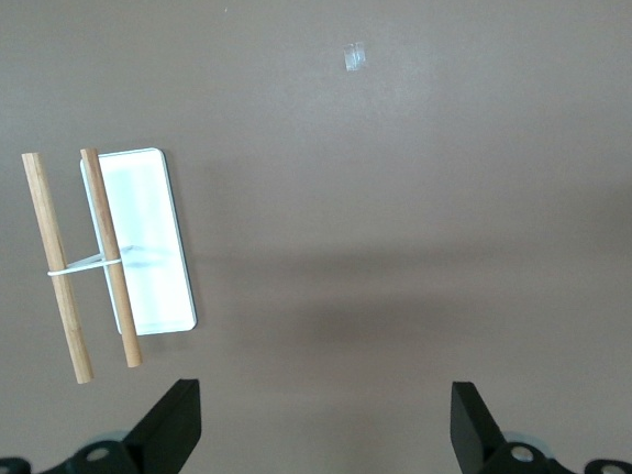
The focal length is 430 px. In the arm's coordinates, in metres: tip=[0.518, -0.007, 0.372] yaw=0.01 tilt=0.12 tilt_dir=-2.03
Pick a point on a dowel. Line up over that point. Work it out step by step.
Dowel: at (34, 168)
Spot straight below the gripper: (362, 219)
Error right in the picture ≈ -0.310 m
Error up in the picture ≈ 0.076 m
Picture right, in the arm's axes = (cos(yaw), sin(yaw)) = (cos(0.01), sin(0.01)) = (1.000, 0.010)
Picture up, in the arm's axes = (-sin(yaw), cos(yaw)) = (-0.010, 1.000)
Move = error right * picture right + error up * picture up = -0.310 * (1.000, 0.010) + 0.076 * (-0.010, 1.000) = (-0.311, 0.073) m
Target = tip + move = (0.518, -0.007) + (-0.311, 0.073) = (0.207, 0.066) m
Length of the move = sqrt((-0.311)^2 + 0.073^2) = 0.319 m
Lined up to begin with (within 0.02 m)? 0.319 >= 0.02, so no
